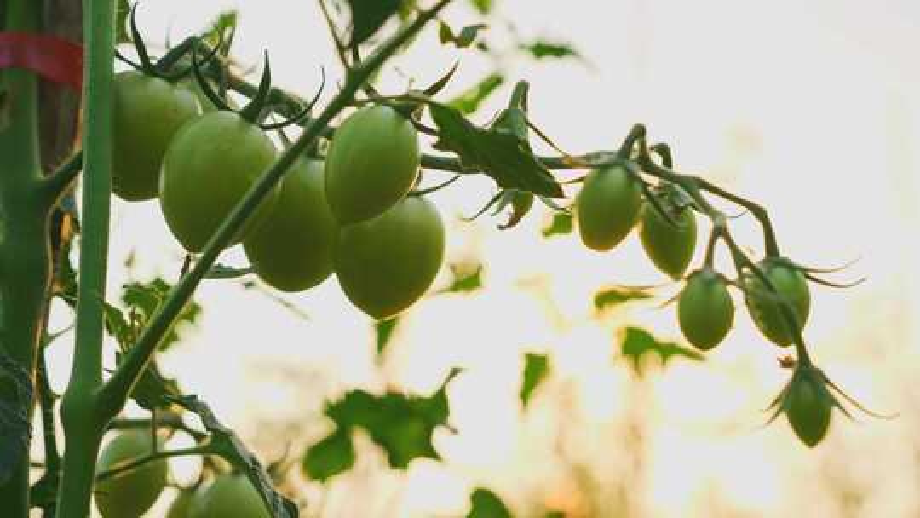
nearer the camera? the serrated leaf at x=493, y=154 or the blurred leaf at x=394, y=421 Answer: the serrated leaf
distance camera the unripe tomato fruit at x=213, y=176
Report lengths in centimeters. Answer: ~66.4cm
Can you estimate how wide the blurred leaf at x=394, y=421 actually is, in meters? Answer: ~0.034m
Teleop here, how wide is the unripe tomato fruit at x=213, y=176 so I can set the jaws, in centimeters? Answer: ~3.7cm
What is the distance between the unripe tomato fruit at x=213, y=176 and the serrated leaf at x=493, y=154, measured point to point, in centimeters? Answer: ~9.0cm
